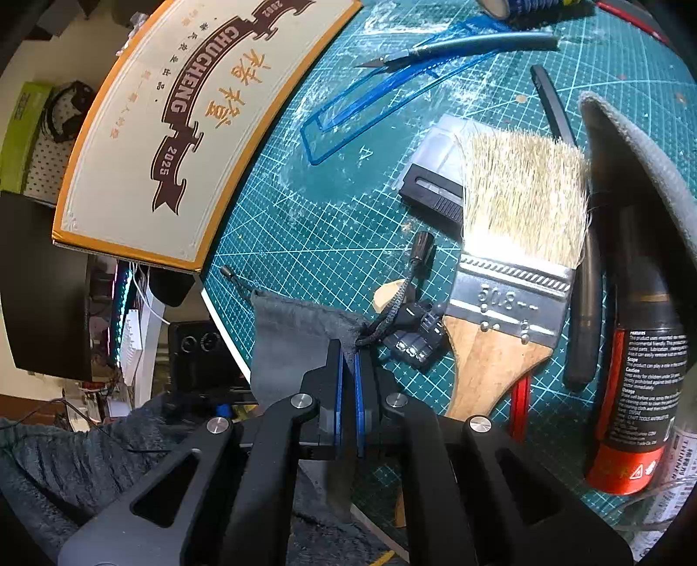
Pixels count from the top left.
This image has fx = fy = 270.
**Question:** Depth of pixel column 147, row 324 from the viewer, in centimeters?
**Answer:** From where the picture was taken, pixel column 147, row 324 is about 42.4 cm away.

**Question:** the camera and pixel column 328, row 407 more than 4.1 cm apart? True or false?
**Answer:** True.

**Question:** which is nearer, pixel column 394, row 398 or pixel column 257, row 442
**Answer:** In this photo, of pixel column 394, row 398 and pixel column 257, row 442, the one closer to the camera is pixel column 257, row 442.

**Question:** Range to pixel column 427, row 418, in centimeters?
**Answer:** In camera coordinates, pixel column 427, row 418 has a depth of 6.7 cm.

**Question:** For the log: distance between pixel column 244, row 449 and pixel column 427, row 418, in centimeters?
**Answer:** Pixel column 244, row 449 and pixel column 427, row 418 are 5.3 cm apart.

